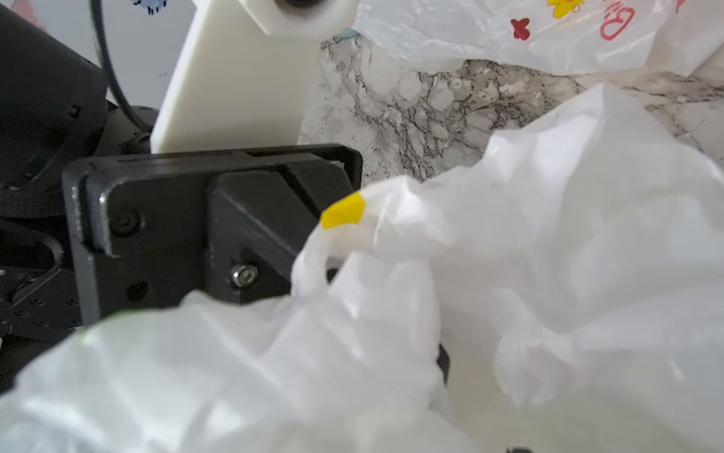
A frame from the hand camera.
Of the two, point x=258, y=52 and point x=586, y=55, which one is farther back?
point x=586, y=55
What's the depth of point x=691, y=22 in this frame? In inches, please. Just the number.
9.4
How far away does point x=20, y=40 sit from the point where this was shot? In inches, please. Just the number.
5.9
What's the distance to point x=154, y=36 from the camera position? In inches, please. Just the number.
23.0
What distance separates point x=140, y=14 from the camera? In inches, please. Just the number.
22.2
